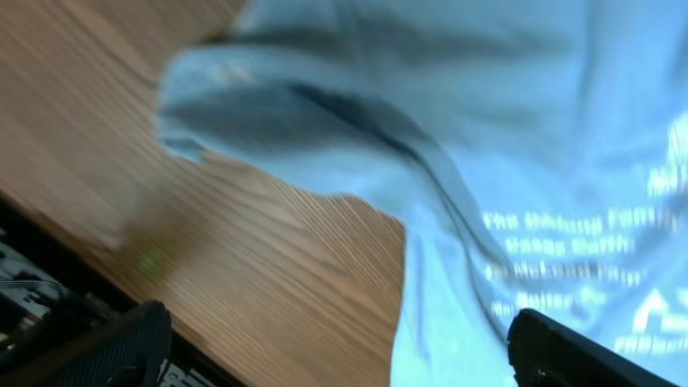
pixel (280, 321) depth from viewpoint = 321 millimetres.
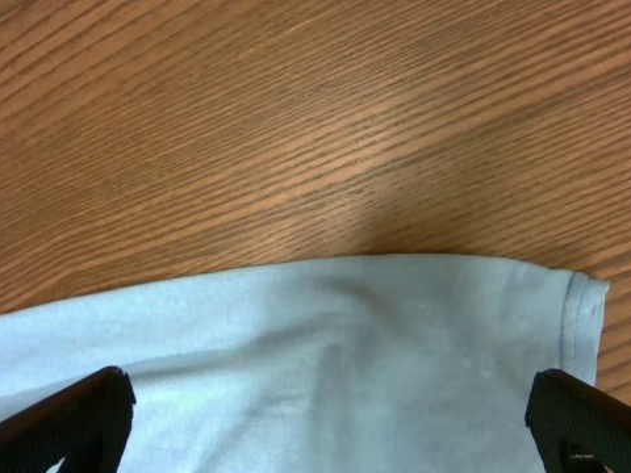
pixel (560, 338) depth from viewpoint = 206 millimetres.
